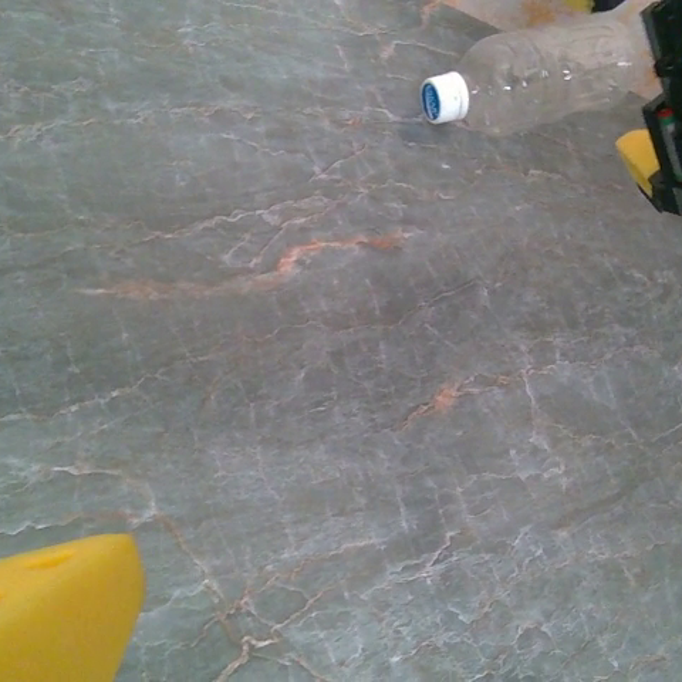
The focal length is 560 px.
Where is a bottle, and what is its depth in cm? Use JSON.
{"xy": [519, 81], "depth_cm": 37.8}
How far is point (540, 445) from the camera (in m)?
0.329
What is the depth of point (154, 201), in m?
0.277
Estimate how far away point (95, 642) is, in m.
0.084
